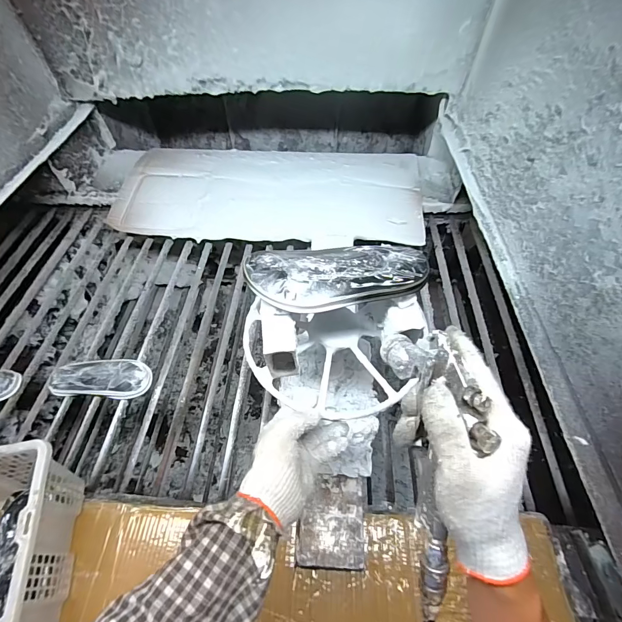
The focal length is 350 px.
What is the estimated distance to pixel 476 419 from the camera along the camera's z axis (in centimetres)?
25.7

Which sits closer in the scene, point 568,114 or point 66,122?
point 568,114

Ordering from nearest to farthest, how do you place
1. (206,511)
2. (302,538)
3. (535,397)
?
(206,511), (302,538), (535,397)

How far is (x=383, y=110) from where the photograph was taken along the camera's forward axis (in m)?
1.551

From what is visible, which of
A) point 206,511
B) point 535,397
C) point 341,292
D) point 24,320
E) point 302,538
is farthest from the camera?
point 24,320

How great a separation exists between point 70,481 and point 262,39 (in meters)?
1.193

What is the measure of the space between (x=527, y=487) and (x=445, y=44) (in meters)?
1.121

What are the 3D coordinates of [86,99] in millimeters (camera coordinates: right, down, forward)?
(-748, -704, 1174)

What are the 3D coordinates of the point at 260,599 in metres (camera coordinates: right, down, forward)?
(-0.049, 0.278, 0.340)

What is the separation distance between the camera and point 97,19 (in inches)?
38.67

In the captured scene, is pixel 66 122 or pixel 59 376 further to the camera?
pixel 66 122

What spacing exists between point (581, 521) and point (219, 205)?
1166 millimetres

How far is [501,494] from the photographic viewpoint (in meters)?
0.241

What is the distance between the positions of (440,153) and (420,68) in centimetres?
28.0

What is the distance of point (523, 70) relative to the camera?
2.447 ft

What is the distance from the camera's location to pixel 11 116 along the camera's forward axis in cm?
95.3

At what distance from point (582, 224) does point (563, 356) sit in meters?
0.223

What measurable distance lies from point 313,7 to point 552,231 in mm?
875

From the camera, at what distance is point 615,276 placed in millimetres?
507

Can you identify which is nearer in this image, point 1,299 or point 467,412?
point 467,412

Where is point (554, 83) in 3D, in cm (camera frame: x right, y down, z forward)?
(44.7, -41.7, 64.7)

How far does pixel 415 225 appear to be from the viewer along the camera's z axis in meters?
1.050

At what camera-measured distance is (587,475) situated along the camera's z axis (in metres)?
0.520
